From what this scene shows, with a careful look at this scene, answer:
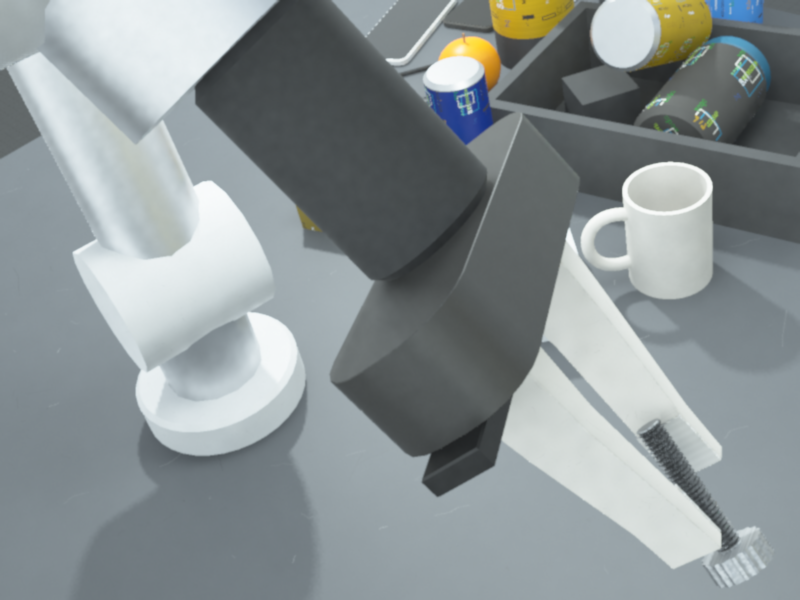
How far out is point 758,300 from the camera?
2.744 feet

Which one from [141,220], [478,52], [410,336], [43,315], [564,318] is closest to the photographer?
[410,336]

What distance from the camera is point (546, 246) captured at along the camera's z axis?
270 mm

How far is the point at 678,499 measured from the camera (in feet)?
0.924

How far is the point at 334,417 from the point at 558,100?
44.1 cm

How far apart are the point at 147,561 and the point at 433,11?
777 mm

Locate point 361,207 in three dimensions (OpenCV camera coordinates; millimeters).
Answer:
(-9, -22, 256)

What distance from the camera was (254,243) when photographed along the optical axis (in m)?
0.762

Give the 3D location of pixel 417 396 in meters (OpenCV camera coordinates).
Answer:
(0.004, 0.021, 0.233)

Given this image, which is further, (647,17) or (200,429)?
(647,17)

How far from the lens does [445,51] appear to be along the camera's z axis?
1.113 m

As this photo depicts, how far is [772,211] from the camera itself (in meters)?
0.870

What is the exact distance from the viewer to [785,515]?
0.689 meters

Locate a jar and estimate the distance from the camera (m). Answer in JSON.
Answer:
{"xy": [711, 92], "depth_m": 0.922}

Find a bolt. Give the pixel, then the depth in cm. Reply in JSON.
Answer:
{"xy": [736, 547], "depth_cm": 30.4}

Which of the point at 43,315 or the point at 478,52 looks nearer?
the point at 43,315

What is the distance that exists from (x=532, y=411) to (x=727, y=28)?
0.840m

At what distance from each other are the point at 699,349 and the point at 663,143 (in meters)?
0.185

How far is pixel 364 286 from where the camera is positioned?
943 millimetres
